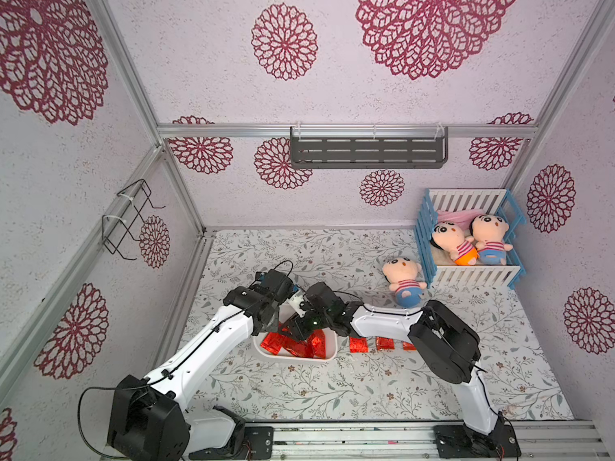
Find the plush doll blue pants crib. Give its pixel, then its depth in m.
(490, 230), 1.017 m
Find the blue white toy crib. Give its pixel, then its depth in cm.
(465, 238), 104.7 cm
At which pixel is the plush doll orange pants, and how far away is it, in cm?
(449, 236), 102.8 cm
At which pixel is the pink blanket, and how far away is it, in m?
(465, 218), 1.122 m
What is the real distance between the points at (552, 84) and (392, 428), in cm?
105.6
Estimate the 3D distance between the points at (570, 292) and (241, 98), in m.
1.099
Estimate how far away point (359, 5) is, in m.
0.727
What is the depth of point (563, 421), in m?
0.798
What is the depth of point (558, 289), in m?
0.910
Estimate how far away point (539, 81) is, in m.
0.865
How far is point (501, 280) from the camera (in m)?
1.040
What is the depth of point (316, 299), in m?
0.743
